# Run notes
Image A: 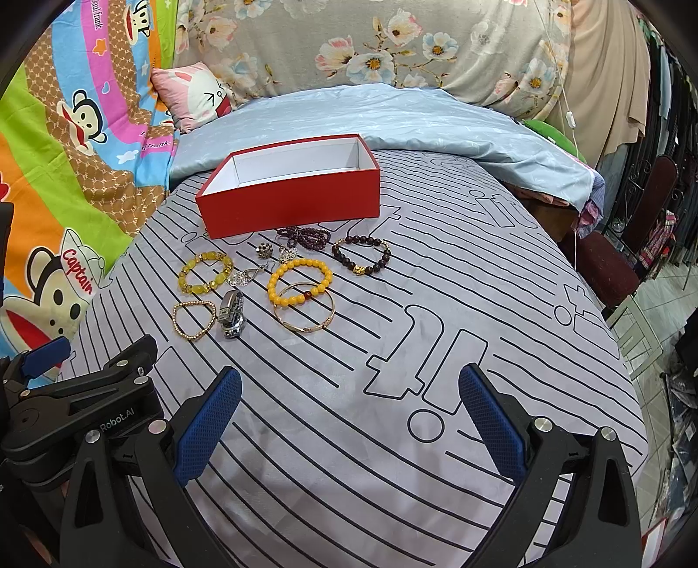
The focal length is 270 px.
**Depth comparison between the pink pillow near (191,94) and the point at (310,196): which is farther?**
the pink pillow near (191,94)

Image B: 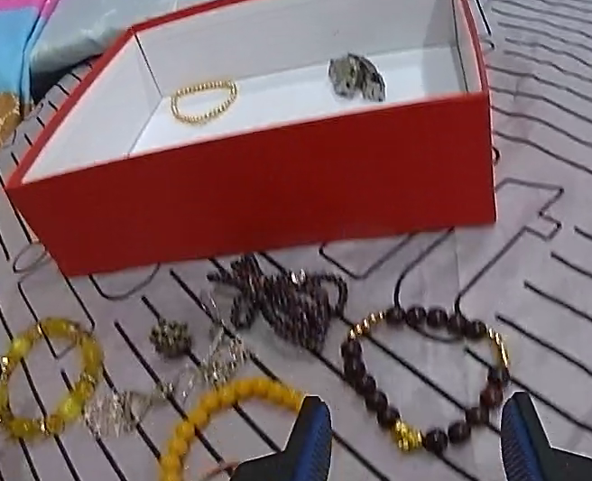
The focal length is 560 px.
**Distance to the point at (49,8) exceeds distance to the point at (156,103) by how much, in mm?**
207 millimetres

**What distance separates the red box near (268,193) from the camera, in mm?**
234 millimetres

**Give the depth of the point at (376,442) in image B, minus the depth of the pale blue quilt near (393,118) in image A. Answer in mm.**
-455 millimetres

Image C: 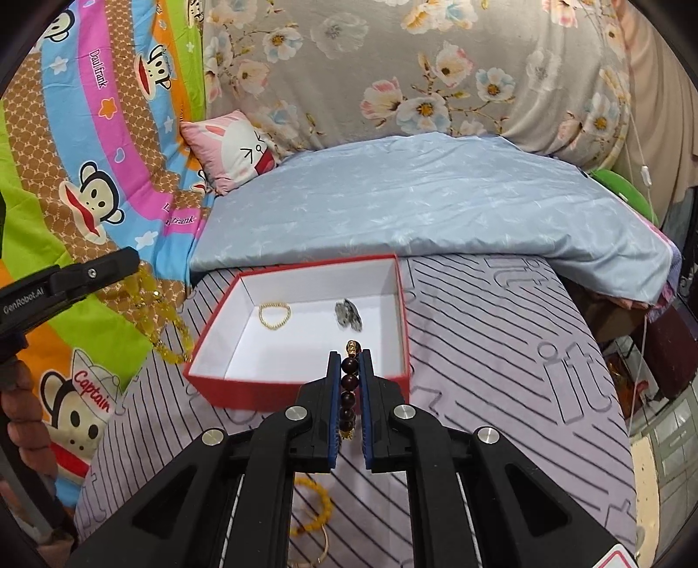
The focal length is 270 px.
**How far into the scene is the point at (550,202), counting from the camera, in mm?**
479 millimetres

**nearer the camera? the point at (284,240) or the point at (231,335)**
the point at (231,335)

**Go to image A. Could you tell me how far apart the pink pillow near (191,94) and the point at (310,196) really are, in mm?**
967 millimetres

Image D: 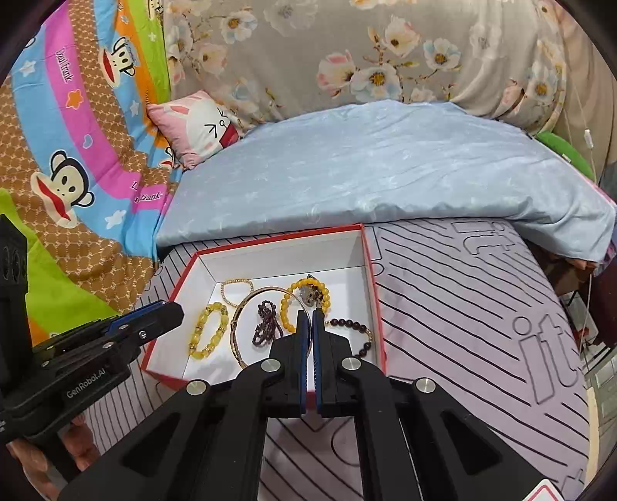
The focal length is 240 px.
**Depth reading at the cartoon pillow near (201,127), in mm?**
785 millimetres

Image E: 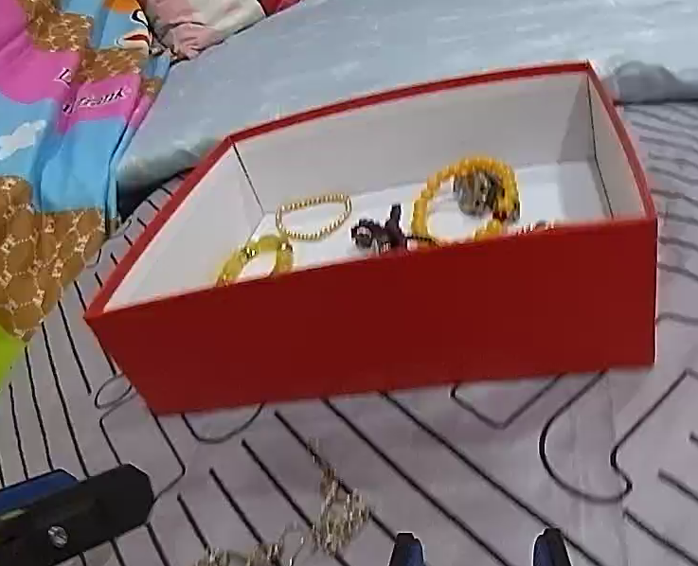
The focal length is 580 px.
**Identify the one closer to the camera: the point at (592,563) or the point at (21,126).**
the point at (592,563)

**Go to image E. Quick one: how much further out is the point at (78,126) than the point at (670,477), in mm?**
460 millimetres

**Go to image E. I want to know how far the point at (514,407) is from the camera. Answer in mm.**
205 millimetres

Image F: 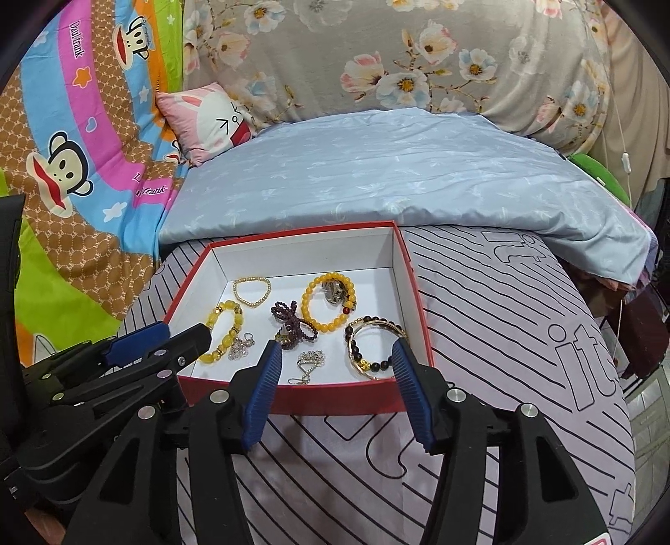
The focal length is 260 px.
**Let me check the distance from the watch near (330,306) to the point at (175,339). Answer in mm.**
180 millimetres

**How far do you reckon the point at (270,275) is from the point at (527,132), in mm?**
1182 millimetres

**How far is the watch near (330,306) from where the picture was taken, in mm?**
284 millimetres

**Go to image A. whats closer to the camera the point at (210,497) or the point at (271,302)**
the point at (210,497)

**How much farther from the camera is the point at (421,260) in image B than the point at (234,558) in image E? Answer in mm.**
34 millimetres

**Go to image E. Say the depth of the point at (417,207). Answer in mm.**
323 millimetres

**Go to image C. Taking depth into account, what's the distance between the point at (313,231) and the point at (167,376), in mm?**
361 millimetres

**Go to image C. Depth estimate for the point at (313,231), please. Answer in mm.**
501 millimetres

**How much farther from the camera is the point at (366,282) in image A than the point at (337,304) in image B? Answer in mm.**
34 millimetres

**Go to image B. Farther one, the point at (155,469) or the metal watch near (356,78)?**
the metal watch near (356,78)

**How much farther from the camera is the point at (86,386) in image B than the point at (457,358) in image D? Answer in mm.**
54 millimetres

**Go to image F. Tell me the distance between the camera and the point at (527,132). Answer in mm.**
748 millimetres

